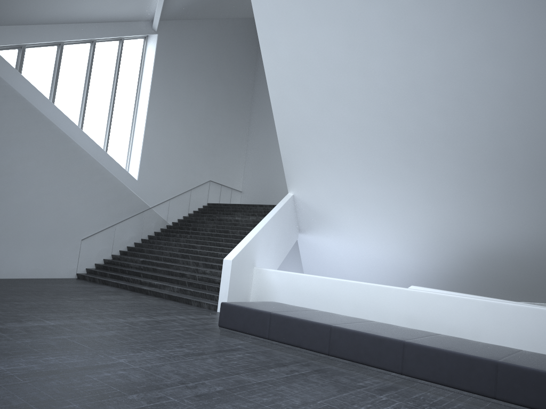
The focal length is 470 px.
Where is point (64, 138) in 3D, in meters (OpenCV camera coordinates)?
(-6.52, -2.06, 14.80)

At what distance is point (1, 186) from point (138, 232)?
599 cm

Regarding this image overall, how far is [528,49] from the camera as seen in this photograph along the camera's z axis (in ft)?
27.1

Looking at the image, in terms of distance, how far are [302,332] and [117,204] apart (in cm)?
1174

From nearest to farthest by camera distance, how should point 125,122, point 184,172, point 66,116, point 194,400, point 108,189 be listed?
point 194,400
point 66,116
point 108,189
point 125,122
point 184,172

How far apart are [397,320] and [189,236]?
9.60m

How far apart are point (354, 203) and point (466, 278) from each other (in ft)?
13.0

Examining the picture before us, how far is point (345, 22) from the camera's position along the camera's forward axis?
1039cm

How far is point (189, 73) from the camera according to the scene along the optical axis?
20.7m

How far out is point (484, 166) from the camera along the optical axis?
10.6 metres

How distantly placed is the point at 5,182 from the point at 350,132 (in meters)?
9.58

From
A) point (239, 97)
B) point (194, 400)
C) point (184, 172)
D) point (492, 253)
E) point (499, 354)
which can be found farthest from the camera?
point (239, 97)

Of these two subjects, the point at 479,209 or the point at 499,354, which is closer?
the point at 499,354

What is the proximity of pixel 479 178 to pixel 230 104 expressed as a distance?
616 inches

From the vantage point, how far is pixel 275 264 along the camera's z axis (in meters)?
15.3

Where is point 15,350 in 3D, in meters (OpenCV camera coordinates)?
(-3.16, 1.80, 5.80)

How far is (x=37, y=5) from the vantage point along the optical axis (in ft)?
41.6

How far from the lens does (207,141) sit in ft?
73.6

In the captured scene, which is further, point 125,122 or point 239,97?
point 239,97

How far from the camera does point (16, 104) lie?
13.2m

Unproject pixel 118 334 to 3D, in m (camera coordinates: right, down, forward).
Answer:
(-2.43, 2.05, 7.45)

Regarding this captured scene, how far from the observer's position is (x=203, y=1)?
1932 cm

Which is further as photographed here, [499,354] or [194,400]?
[499,354]
